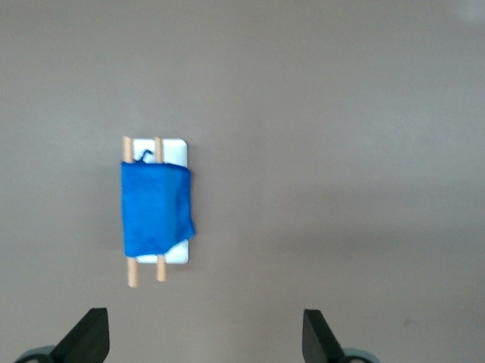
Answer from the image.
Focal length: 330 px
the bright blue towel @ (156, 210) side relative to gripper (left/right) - Left.
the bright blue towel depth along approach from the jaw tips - 368 mm.
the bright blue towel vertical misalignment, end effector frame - Up 22 mm.
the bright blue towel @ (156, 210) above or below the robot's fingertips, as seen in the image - Above.
